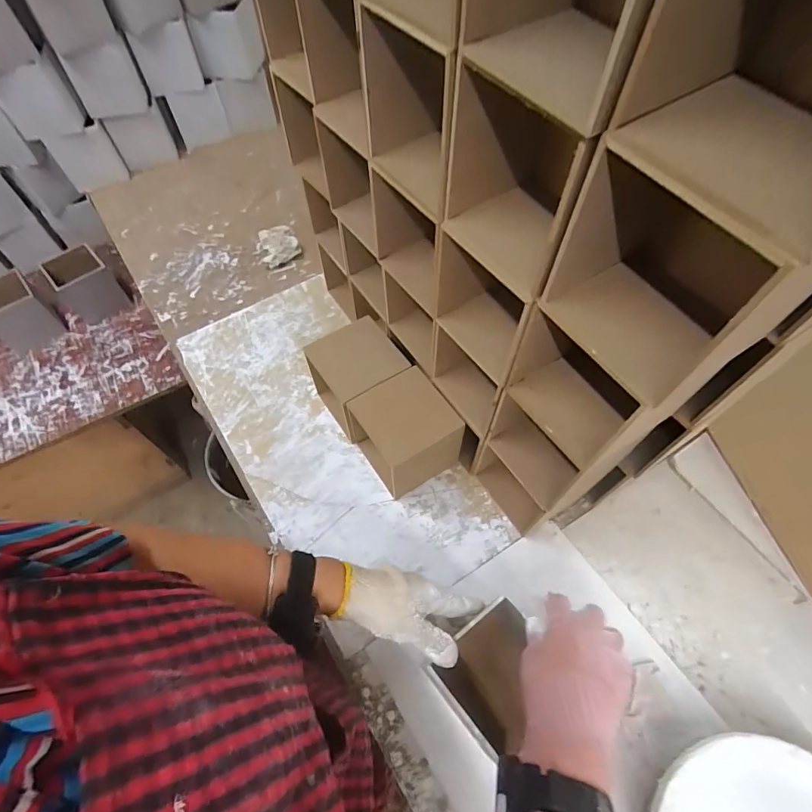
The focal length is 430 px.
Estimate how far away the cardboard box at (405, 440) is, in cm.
58.5
